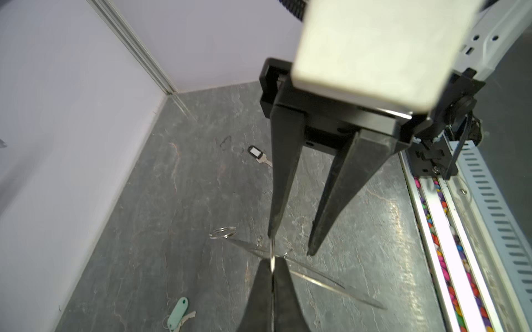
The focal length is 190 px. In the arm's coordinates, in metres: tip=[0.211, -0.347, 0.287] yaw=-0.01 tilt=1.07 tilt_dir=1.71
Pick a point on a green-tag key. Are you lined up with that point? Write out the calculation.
Green-tag key: pixel (178, 312)
Spot straight below the gripper: (312, 287)
Error right in the picture ~ -0.251 m
Error up in the picture ~ -0.034 m
Picture right, in the arm's axes = (cos(yaw), sin(yaw)) = (cos(-0.01), sin(-0.01)) = (1.000, -0.010)
Picture up, in the arm's axes = (-sin(yaw), cos(yaw)) = (0.010, 1.000)
Move = error right * picture right + error up * picture up = -0.251 * (1.000, -0.010) + (-0.034) * (0.010, 1.000) = (-0.251, -0.031) m
Goal = tip + move = (0.211, -0.347) + (-0.251, -0.031) = (-0.040, -0.378) m
Distance to move = sqrt((-0.251)**2 + (-0.031)**2) = 0.253 m
Lined up (within 0.02 m)? 0.253 >= 0.02, so no
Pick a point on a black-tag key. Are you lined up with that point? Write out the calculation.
Black-tag key: pixel (256, 152)
Spot straight below the gripper: (312, 287)
Error right in the picture ~ -0.104 m
Error up in the picture ~ 0.281 m
Picture right, in the arm's axes = (cos(yaw), sin(yaw)) = (cos(-0.01), sin(-0.01)) = (1.000, -0.010)
Picture up, in the arm's axes = (-sin(yaw), cos(yaw)) = (0.010, 1.000)
Move = error right * picture right + error up * picture up = -0.104 * (1.000, -0.010) + 0.281 * (0.010, 1.000) = (-0.101, 0.282) m
Goal = tip + move = (0.211, -0.347) + (-0.101, 0.282) = (0.110, -0.065) m
Distance to move = sqrt((-0.101)**2 + 0.282**2) = 0.300 m
Lined up (within 0.02 m)? 0.300 >= 0.02, so no
